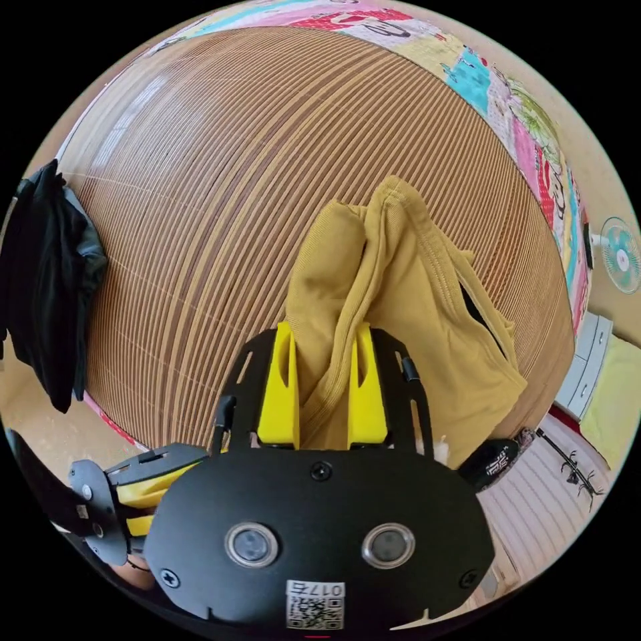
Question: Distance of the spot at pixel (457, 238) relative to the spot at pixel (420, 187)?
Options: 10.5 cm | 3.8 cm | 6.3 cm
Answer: 6.3 cm

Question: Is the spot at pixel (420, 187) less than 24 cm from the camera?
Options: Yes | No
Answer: Yes

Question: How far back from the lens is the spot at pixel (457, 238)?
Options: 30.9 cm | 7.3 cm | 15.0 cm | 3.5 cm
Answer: 15.0 cm

